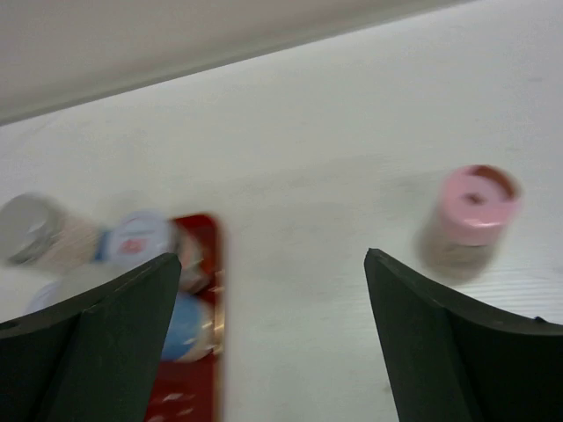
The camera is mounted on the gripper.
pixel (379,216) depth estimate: 352 mm
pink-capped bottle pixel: (470,211)
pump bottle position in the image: not found
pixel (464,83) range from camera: 388 mm
